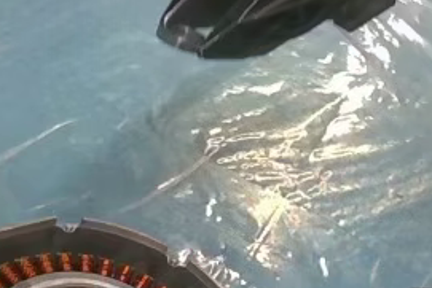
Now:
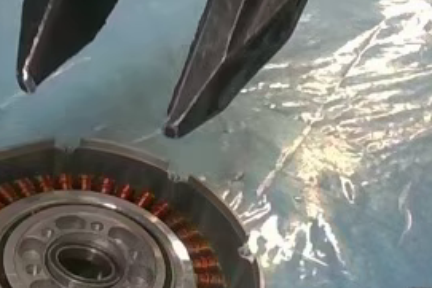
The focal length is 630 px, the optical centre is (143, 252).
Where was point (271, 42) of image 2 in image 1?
moved
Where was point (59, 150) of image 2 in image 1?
[60, 229]
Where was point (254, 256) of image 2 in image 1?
out of view
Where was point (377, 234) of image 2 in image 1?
out of view
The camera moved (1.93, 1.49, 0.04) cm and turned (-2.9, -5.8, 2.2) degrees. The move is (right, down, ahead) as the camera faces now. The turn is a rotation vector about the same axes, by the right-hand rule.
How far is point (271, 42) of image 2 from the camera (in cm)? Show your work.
Same point in image 1: it moved, so can't triangulate
Estimated depth ~ 14.0 cm
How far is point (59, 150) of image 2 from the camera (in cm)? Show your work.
Same point in image 1: (60, 229)
Lens distortion: small
With the camera's turn undone = (60, 229) rotated by (2.9, 5.8, -2.2) degrees = (123, 199)
Shift in x = 123 - 59 = 64 px
Pixels from centre = 123 - 143 = -20 px
Depth = (focal length * move right - pixels from centre * move ahead) / shift = (630 * 1.93 - (-20) * 0.04) / 64 = (1215.9 - (-0.8)) / 64 = 1216.7 / 64 = 19.0 cm
